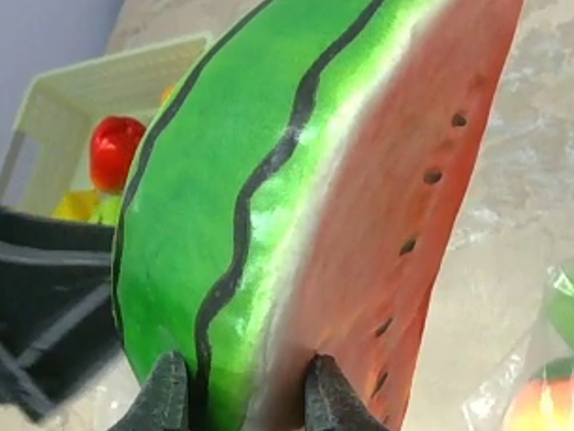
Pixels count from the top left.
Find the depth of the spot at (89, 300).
In this image, the depth of the spot at (89, 300) is roughly 0.285 m.
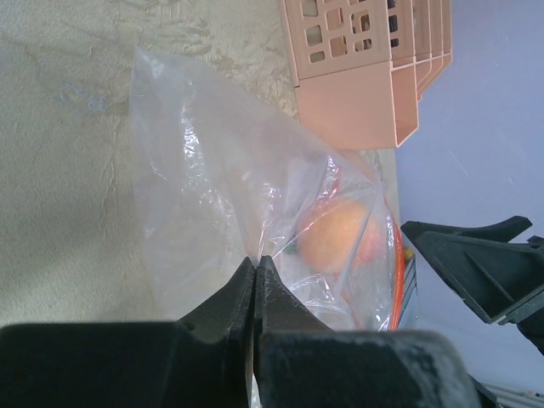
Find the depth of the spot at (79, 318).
In this image, the depth of the spot at (79, 318) is roughly 0.158 m.
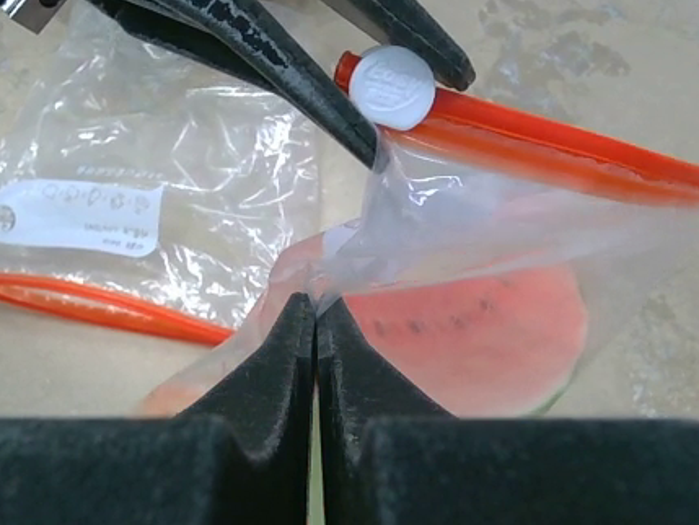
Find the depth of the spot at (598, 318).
In this image, the depth of the spot at (598, 318) is roughly 0.417 m.
